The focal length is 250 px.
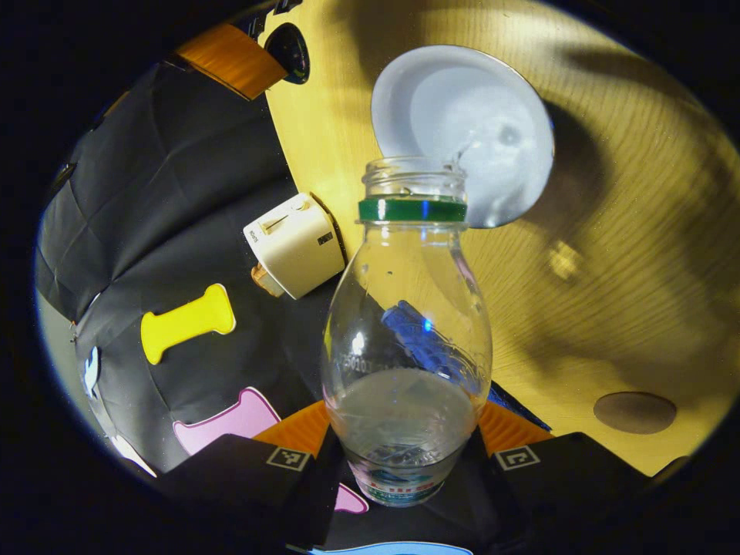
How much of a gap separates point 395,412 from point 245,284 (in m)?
0.611

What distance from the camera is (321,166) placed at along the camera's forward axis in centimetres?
35.2

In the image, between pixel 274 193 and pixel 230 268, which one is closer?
pixel 230 268

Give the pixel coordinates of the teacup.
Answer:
(462, 130)

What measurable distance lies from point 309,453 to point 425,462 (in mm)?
43

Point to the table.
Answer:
(674, 254)

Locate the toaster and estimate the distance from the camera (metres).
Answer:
(295, 245), 0.452 metres

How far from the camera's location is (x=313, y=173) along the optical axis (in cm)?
41.0

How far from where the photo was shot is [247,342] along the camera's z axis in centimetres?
48.2

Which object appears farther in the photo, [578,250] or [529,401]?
[529,401]

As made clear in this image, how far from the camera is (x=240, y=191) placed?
68.8 centimetres

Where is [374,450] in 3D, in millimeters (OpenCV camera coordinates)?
(-1, 72, 71)

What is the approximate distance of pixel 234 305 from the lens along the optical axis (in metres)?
0.541

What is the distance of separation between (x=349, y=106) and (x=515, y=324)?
293 millimetres

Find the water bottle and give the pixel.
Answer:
(408, 339)

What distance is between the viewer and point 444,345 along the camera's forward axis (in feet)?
0.225

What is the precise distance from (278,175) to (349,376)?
2.720ft

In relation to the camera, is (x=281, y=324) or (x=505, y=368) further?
(x=281, y=324)

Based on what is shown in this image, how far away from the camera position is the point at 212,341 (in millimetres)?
473

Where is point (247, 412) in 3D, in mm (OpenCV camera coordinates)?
(-248, 288, 368)

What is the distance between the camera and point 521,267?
16.7 centimetres
